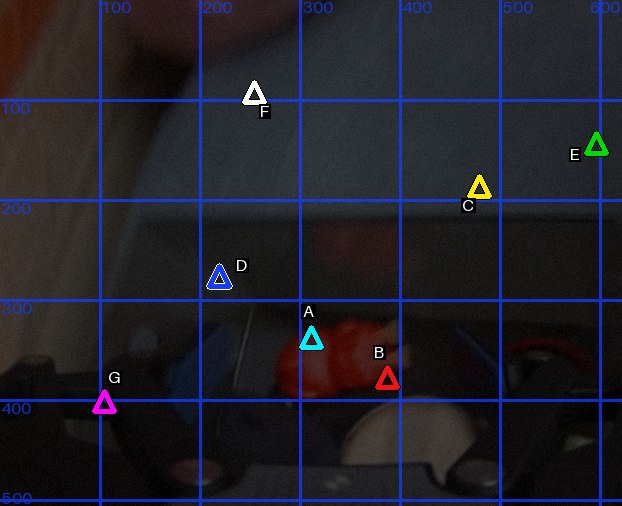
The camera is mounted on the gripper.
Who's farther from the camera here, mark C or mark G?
mark C
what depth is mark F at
roughly 52.6 cm
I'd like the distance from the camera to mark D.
roughly 38.1 cm
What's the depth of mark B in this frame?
roughly 33.5 cm
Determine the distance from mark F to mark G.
roughly 48.9 cm
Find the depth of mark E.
roughly 32.1 cm
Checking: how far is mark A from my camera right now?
roughly 34.0 cm
